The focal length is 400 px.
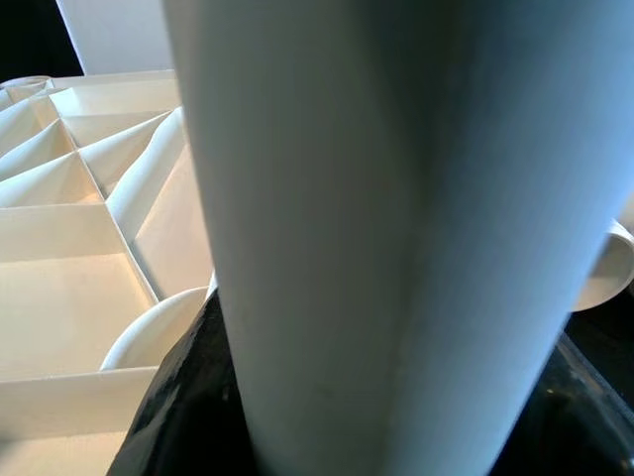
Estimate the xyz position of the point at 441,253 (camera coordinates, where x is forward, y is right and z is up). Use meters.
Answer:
(0.046, 0.015, -0.002)

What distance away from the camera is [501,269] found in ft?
0.157

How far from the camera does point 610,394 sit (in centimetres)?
6.1

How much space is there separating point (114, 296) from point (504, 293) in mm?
170

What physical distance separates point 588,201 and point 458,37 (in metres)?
0.027

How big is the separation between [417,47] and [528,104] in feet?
0.043

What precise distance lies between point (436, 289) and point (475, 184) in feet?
0.044

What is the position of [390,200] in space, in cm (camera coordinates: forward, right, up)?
(4.4, 0.8, 0.4)

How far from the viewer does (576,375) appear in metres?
0.061

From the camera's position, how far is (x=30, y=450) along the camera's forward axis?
0.116 metres

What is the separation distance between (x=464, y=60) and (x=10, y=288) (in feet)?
0.728

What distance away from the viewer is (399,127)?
0.041m

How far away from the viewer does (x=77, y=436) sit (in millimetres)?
119

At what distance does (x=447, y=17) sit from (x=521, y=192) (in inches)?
0.80

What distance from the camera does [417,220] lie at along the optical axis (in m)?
0.044

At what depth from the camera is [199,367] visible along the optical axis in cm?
6.0

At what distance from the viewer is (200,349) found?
0.207 feet

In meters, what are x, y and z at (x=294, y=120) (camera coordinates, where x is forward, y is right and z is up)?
(0.044, -0.002, 0.012)
